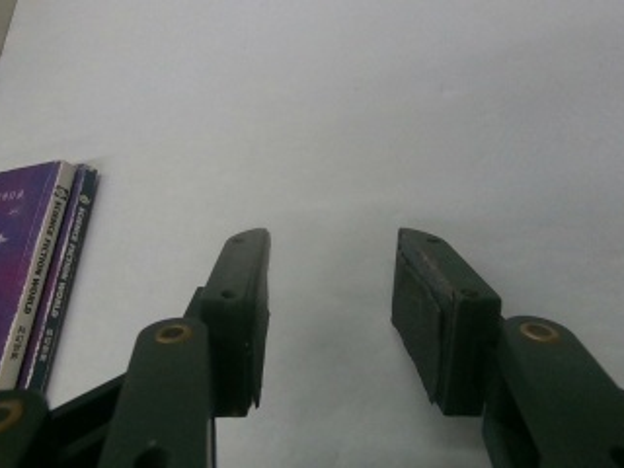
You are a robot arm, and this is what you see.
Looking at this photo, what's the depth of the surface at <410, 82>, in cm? About 14 centimetres
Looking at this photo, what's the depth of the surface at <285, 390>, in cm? About 12 centimetres
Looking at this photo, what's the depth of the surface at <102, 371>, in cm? About 15 centimetres
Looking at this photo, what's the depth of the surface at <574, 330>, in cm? About 10 centimetres
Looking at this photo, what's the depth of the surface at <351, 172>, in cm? About 13 centimetres
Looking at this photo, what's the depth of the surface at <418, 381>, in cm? About 11 centimetres
